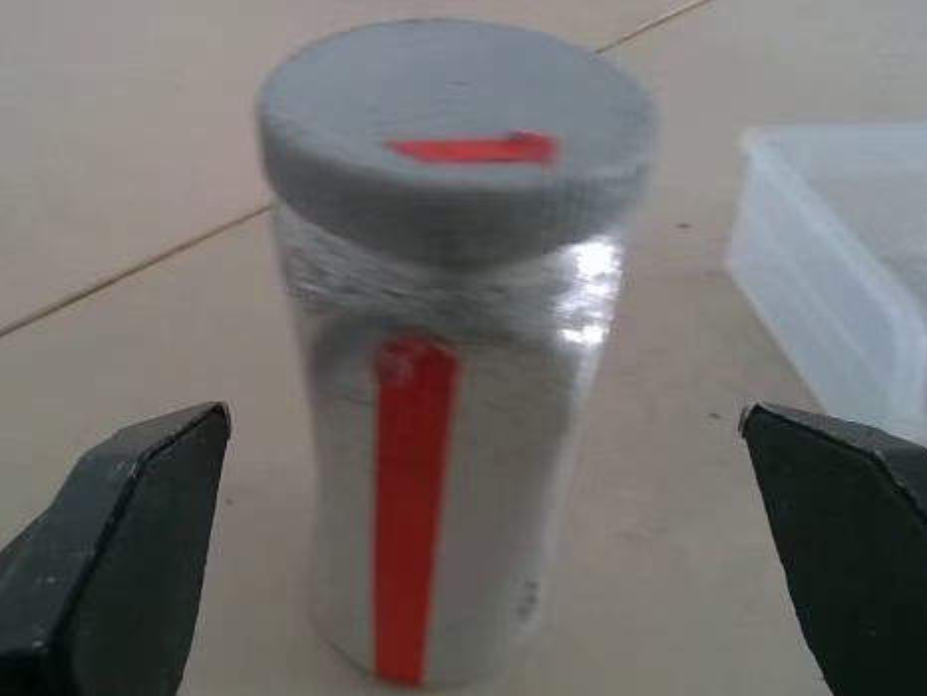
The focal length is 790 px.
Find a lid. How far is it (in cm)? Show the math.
Pixel: (452, 112)
Opposite edges: (263, 143), (653, 143)
Size in the image = 653 - 263 = 390 px
Physical size ≈ 4.6 cm
Depth = focal length · physical size / size in the image = 790 · 4.6 / 390 = 9.3 cm
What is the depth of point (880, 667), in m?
0.074
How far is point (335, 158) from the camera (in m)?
0.084
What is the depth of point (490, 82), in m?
0.098
